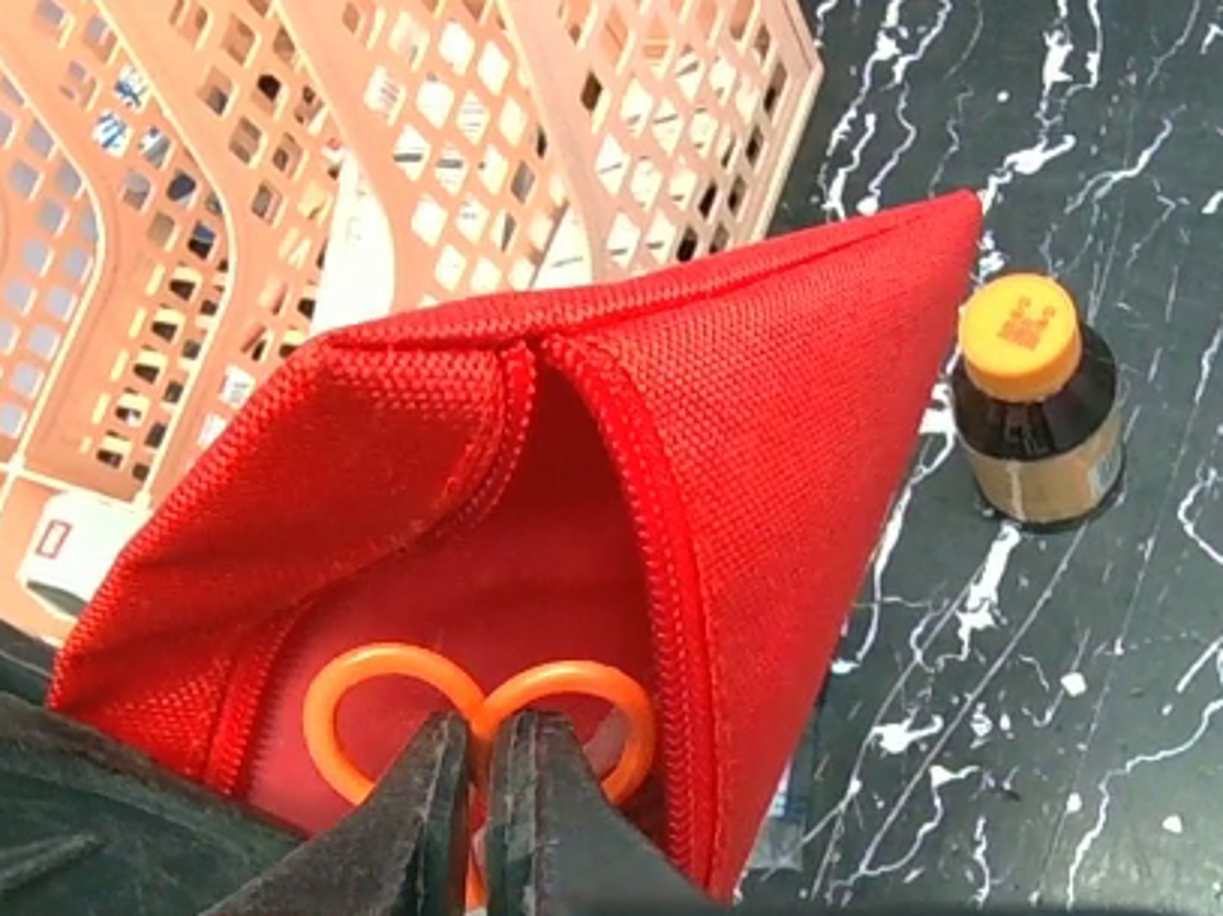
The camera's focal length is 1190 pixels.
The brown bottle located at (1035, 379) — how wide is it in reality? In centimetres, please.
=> 4.1 centimeters
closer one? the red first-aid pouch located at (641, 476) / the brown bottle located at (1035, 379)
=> the red first-aid pouch
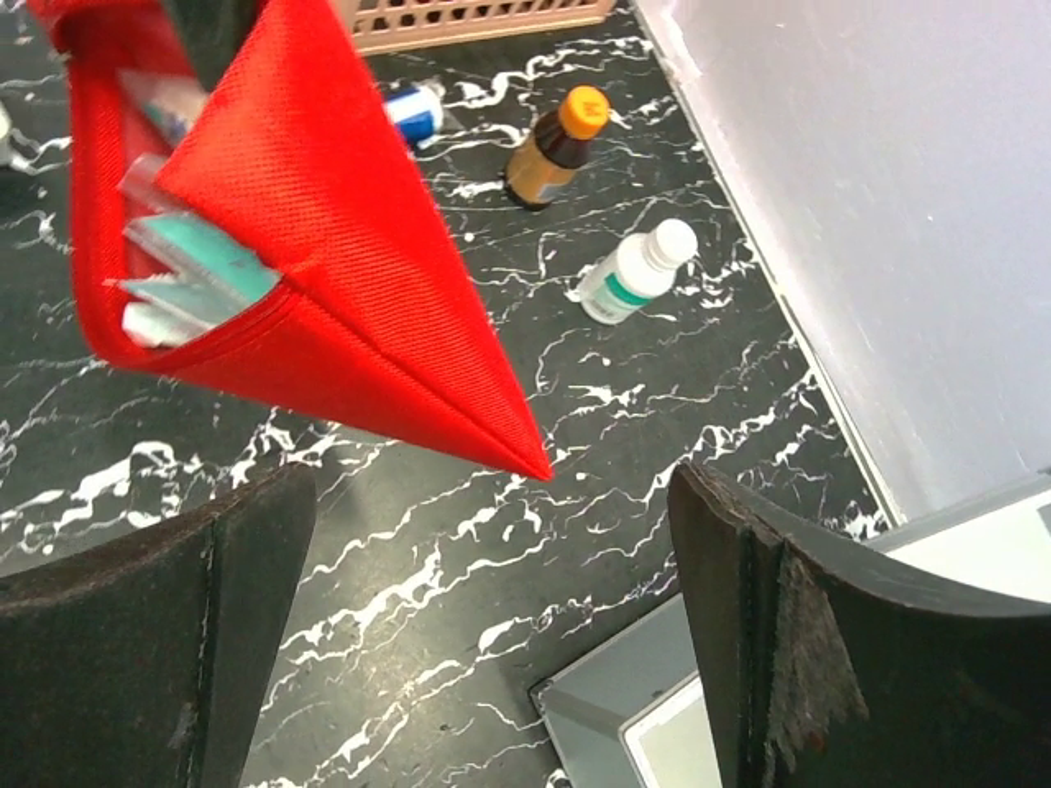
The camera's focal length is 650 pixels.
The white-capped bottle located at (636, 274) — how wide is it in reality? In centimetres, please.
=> 4.2 centimeters
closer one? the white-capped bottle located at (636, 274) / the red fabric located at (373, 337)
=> the red fabric
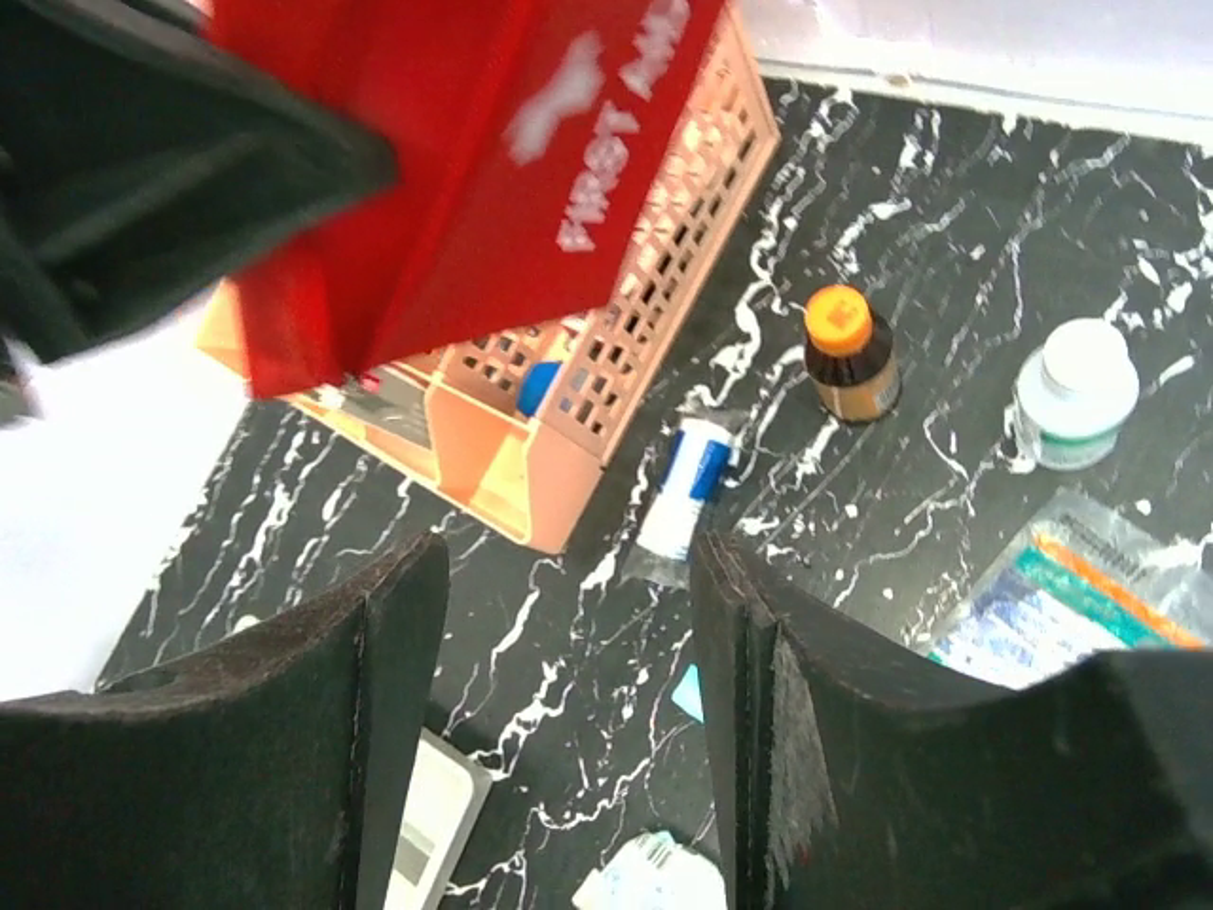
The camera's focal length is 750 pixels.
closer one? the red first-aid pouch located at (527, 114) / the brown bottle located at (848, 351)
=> the red first-aid pouch
